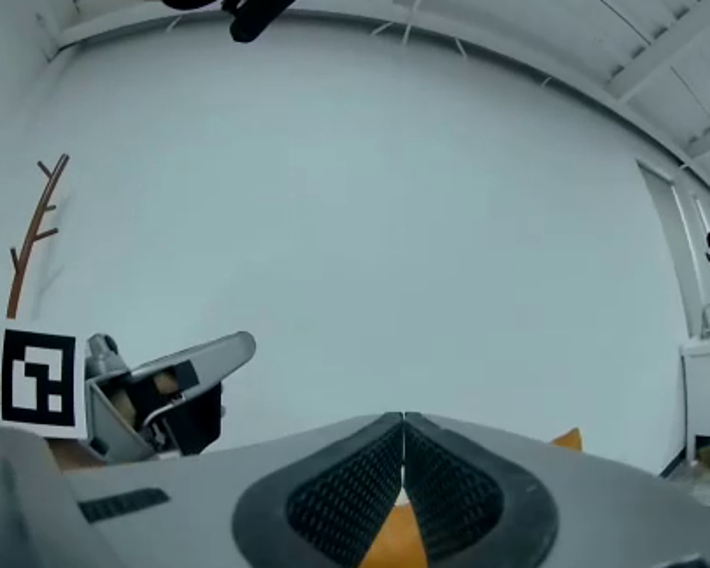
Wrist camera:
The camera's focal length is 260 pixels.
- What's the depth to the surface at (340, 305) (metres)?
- 0.774 meters
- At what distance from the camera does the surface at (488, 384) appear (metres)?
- 0.760 meters
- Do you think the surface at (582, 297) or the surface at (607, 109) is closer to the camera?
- The surface at (582, 297)
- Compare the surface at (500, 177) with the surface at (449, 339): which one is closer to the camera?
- The surface at (449, 339)
